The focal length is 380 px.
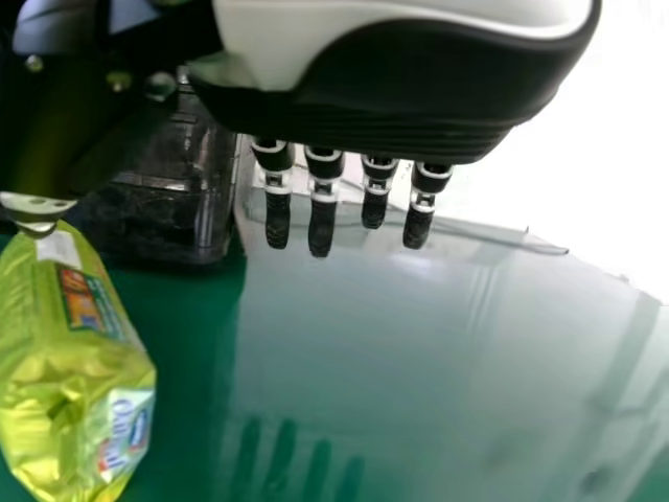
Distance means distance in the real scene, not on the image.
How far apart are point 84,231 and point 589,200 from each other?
0.988 meters

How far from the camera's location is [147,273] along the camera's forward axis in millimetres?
242

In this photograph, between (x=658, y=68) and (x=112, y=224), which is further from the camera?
(x=658, y=68)

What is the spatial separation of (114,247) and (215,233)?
7.5cm

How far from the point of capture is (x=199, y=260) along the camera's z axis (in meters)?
0.253

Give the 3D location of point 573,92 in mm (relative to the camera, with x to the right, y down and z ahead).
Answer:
(523, -311, 762)

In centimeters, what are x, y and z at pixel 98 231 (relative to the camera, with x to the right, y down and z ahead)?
(-17.5, 0.4, 23.3)

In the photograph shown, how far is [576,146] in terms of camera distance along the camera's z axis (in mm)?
795

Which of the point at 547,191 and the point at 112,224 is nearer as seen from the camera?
the point at 112,224

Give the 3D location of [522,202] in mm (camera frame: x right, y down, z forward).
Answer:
(390, -53, 807)

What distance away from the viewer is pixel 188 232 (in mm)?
246

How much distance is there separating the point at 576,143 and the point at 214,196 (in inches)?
33.53

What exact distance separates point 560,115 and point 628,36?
334mm

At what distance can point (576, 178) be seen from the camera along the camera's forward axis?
2.669 ft

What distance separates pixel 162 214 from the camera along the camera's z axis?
0.239 metres

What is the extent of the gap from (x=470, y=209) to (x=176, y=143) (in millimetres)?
677

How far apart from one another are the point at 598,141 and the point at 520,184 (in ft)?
0.844

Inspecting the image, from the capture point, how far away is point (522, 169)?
31.16 inches

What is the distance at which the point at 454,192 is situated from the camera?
77.9cm

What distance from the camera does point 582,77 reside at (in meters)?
0.755
